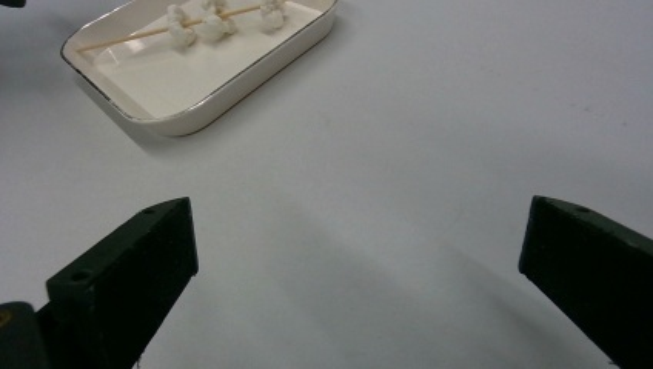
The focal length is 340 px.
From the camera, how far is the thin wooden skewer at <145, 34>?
Around 25 cm.
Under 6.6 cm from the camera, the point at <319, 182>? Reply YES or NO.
NO
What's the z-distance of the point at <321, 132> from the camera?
Estimated at 16 cm.
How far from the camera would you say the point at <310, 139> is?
Looks like 16 cm.
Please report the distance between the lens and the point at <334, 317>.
The camera is 11 cm from the point at <334, 317>.
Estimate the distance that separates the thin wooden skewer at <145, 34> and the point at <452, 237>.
It's about 26 cm.
